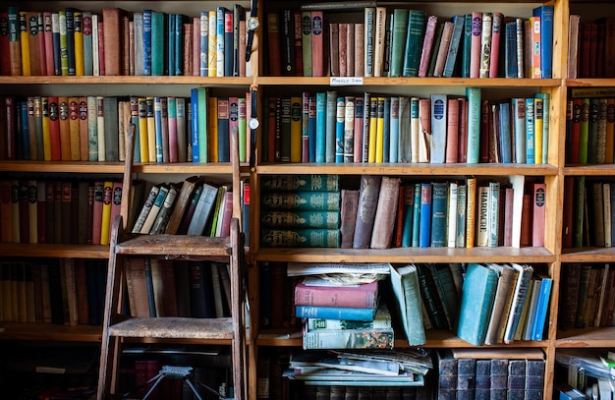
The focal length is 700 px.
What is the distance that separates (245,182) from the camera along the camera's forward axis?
258cm

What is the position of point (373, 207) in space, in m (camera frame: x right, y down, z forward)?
(0.25, 0.03, 2.63)

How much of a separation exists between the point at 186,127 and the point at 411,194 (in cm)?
89

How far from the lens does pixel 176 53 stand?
8.48ft

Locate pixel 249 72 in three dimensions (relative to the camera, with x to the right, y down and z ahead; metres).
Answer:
(-0.21, -0.46, 2.54)

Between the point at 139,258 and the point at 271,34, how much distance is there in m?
0.96

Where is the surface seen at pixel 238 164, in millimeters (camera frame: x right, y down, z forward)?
(-239, -122, 2416)

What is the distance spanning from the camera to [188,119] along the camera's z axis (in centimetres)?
265

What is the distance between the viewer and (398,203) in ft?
8.65

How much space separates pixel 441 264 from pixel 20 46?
1.79 metres

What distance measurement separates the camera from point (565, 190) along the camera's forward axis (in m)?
2.62

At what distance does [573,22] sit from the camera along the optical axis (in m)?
2.52

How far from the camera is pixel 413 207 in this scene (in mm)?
2660

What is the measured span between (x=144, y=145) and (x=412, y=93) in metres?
1.06

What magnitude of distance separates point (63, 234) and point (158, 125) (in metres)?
0.58

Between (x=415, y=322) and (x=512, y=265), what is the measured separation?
16.7 inches

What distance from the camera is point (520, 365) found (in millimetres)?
2596

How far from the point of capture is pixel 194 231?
2.63 m
